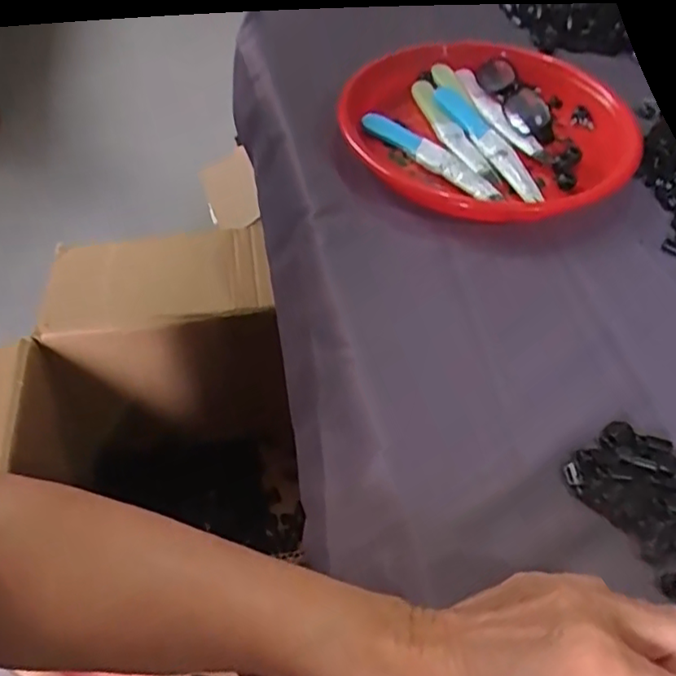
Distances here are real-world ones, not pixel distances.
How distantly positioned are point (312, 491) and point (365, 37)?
1.547 ft

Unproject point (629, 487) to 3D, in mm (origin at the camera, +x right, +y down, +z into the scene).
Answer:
(162, 83, 350)

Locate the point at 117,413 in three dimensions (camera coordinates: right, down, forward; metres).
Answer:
(-0.301, 0.103, 0.857)

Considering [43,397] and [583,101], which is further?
[43,397]

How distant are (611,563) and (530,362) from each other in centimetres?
13.2

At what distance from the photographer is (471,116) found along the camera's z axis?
1.902ft

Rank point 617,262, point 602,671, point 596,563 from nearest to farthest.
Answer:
point 602,671, point 596,563, point 617,262

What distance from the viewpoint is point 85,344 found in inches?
28.37

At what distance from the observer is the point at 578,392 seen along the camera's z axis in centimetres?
40.1

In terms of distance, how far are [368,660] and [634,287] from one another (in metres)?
0.34

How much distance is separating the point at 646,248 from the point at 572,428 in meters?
0.20

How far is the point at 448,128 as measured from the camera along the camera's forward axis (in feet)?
1.85

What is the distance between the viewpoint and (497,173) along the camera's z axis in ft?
1.74

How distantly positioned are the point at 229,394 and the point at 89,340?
22.2 centimetres

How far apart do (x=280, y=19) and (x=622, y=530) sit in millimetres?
564

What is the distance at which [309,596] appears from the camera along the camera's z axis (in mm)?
286

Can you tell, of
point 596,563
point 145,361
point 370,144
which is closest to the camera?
point 596,563

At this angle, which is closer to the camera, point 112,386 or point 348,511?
point 348,511

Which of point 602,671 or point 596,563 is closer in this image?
point 602,671

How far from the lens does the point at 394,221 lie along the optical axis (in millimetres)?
475

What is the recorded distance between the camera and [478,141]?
55.6 centimetres

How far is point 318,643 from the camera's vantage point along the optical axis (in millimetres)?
270

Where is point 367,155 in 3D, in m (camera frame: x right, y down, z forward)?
(0.026, -0.159, 0.547)
